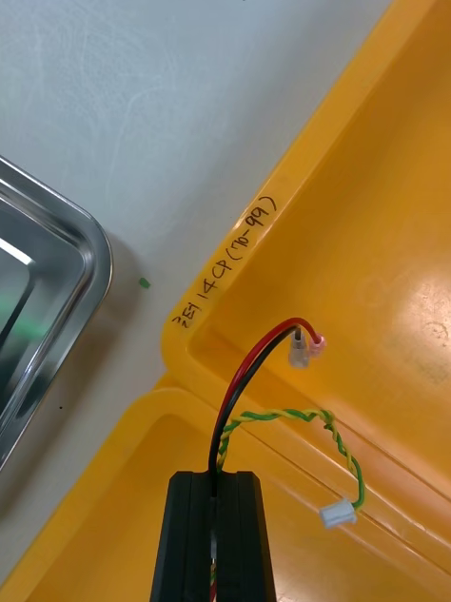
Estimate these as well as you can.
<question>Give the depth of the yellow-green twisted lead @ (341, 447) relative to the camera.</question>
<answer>8.6 in</answer>
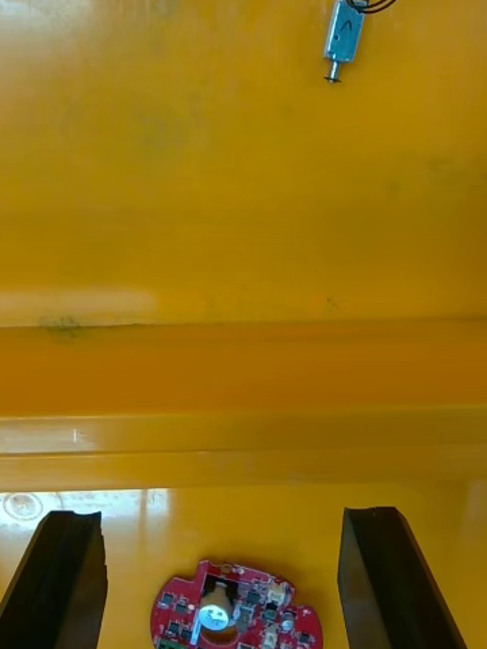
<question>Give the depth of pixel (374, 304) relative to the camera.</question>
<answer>9.2 in</answer>
